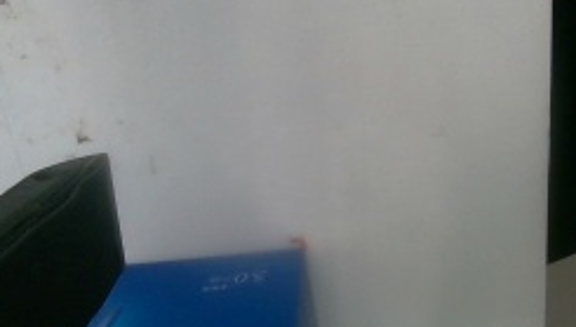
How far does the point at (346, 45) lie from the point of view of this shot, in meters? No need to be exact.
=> 0.26
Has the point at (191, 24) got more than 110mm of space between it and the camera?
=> yes
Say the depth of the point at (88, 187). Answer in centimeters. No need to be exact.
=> 9
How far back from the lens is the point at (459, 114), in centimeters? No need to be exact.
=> 27
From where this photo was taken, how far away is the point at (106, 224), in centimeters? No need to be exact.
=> 9
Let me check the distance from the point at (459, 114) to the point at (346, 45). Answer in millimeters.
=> 71
